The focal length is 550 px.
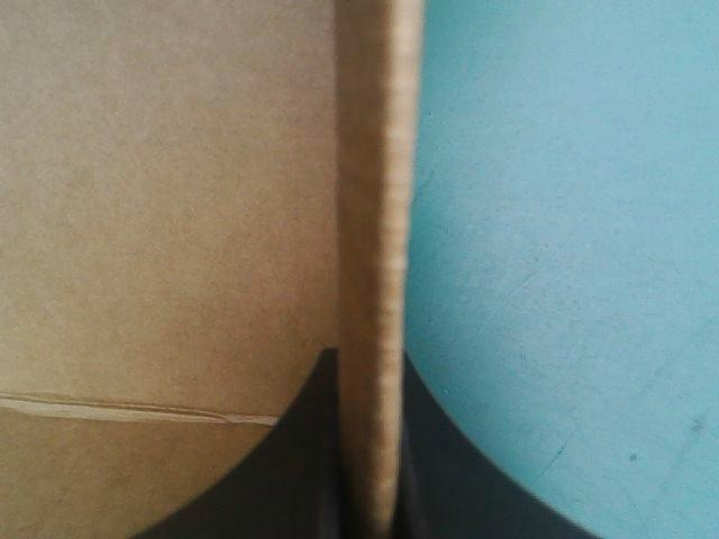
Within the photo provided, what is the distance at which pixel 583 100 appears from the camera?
332 mm

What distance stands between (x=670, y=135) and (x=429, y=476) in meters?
0.316

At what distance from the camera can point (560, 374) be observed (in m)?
0.313

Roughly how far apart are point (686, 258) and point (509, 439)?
141 mm

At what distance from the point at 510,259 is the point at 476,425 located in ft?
0.316

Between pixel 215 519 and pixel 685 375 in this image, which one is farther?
pixel 685 375

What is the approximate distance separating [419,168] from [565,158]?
0.086 meters

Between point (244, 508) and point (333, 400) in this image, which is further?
point (333, 400)

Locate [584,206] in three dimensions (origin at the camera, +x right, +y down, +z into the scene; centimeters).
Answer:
(13.1, -2.2, 32.4)

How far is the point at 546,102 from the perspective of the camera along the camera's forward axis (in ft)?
1.100

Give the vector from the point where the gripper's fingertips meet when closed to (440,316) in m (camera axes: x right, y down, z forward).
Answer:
(0.047, 0.011, 0.205)

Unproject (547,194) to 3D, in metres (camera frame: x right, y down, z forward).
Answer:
(0.111, -0.029, 0.328)

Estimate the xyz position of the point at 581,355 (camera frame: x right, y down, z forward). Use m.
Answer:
(0.125, 0.063, 0.313)

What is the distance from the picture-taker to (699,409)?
300 mm

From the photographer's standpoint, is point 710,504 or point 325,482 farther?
point 710,504

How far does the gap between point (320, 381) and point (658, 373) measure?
0.270m

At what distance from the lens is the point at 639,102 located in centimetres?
32.8

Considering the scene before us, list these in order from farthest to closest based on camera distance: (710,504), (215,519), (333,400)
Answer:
(710,504)
(333,400)
(215,519)

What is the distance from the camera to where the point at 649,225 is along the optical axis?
1.040ft

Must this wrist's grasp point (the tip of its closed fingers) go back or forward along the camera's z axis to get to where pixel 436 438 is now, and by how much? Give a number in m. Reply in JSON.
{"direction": "back", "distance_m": 0.039}

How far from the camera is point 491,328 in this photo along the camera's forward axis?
1.057ft

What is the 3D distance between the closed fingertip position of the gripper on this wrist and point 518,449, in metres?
0.224

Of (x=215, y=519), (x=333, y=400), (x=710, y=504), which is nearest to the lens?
(x=215, y=519)

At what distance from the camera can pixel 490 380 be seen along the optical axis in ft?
1.044

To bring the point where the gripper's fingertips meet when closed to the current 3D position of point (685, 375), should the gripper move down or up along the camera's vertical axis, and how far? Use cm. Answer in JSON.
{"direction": "down", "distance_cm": 4.0}

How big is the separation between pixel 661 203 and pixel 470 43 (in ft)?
0.484

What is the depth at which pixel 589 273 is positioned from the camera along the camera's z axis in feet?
1.044
